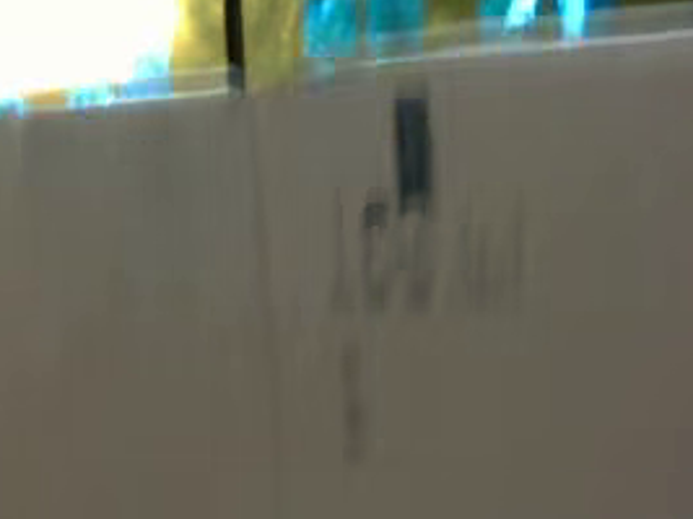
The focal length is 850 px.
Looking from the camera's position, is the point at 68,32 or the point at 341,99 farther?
the point at 68,32

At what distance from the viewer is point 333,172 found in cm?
50.3

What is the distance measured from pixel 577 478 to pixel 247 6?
2233 mm

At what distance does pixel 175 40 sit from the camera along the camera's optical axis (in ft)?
8.345

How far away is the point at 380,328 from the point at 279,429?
3.73 inches

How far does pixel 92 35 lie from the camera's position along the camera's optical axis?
2.556 meters

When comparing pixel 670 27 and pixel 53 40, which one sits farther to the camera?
pixel 53 40

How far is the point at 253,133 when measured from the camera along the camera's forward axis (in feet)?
1.647

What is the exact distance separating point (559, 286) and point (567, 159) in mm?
73

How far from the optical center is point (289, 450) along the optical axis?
546 millimetres

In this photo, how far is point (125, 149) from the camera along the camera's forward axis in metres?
0.510

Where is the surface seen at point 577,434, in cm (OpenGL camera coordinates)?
(13.4, -10.4, -52.7)

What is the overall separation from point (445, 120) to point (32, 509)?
389mm

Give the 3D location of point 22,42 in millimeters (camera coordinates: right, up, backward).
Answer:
(-1037, 697, -2574)

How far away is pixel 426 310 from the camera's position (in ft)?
1.697

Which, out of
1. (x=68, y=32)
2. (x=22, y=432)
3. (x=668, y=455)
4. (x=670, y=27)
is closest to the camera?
(x=670, y=27)

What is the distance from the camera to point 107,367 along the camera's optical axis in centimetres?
54.4
